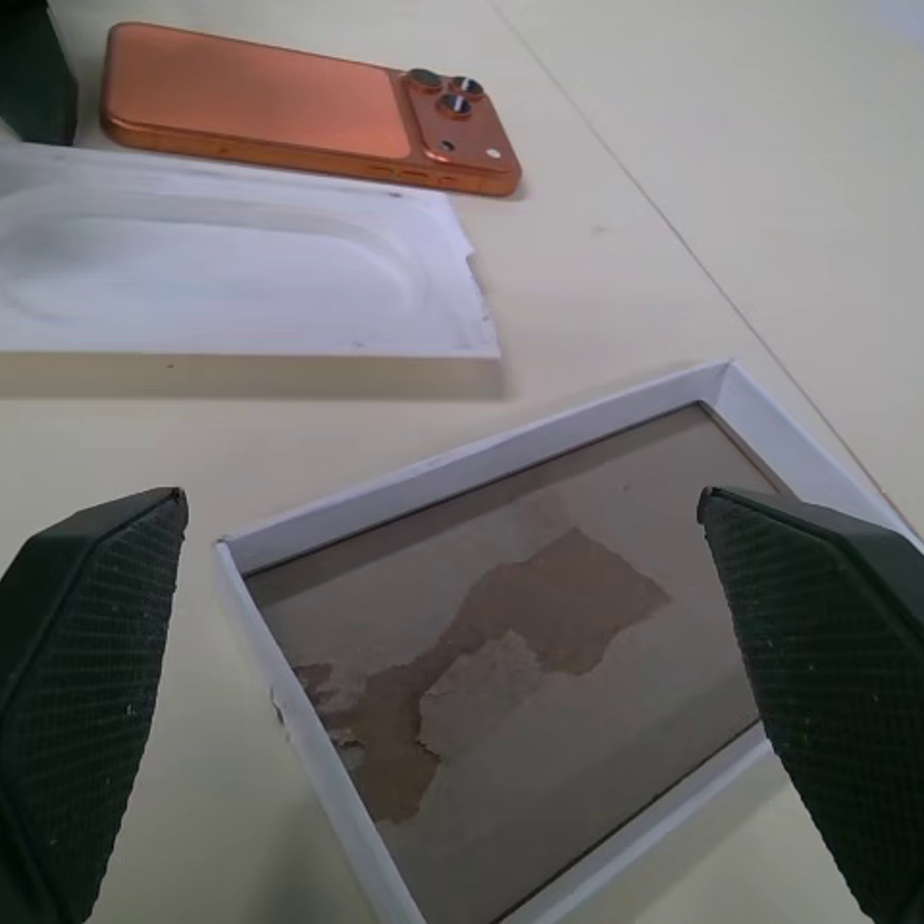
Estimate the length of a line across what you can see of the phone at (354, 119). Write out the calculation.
Real span ~ 16.1 cm
Opposite edges: (103, 79), (508, 144)
Span in pixels = sqrt((508 - 103)**2 + (144 - 79)**2) = 410 px
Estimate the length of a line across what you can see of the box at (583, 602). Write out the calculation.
Real span ~ 10.3 cm
Opposite edges: (501, 435), (689, 817)
Span in pixels = sqrt((689 - 501)**2 + (817 - 435)**2) = 426 px
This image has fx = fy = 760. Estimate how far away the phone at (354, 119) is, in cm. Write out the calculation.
Distance = focal length * real span / span in pixels = 760 * 16.1 / 410 = 29.8 cm
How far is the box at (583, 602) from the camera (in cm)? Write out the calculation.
Distance = focal length * real span / span in pixels = 760 * 10.3 / 426 = 18.4 cm
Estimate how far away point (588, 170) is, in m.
0.35
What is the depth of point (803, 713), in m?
0.08
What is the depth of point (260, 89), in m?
0.30
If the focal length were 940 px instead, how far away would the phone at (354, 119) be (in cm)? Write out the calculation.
Distance = focal length * real span / span in pixels = 940 * 16.1 / 410 = 36.9 cm
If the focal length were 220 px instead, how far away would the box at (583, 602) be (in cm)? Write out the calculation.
Distance = focal length * real span / span in pixels = 220 * 10.3 / 426 = 5.3 cm
